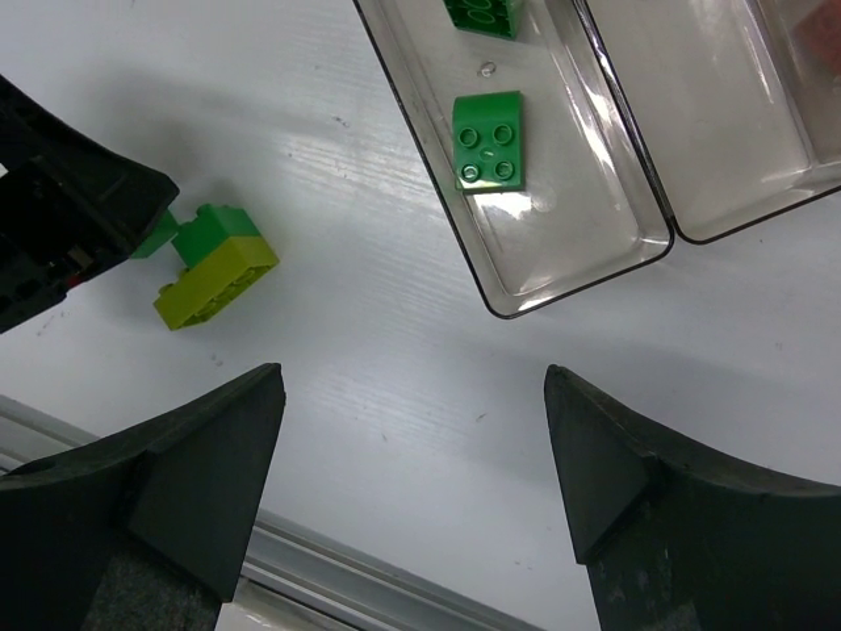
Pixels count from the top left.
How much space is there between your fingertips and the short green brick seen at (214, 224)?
0.171m, roughly.
